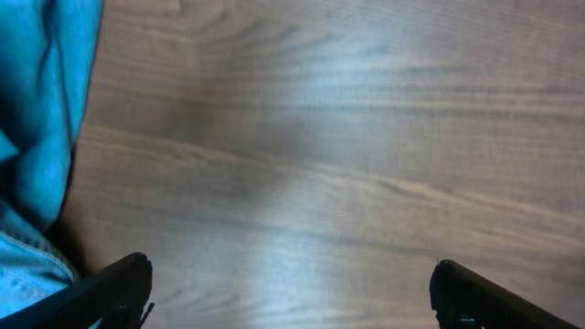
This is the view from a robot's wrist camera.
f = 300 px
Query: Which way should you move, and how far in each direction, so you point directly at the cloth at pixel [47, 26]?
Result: Left 19.1 cm, up 6.8 cm.
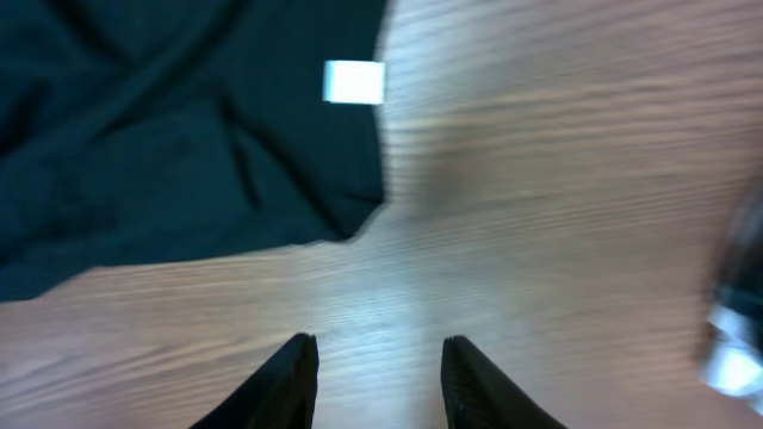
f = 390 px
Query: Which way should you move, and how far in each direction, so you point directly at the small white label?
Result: Left 1.8 cm, up 4.2 cm.
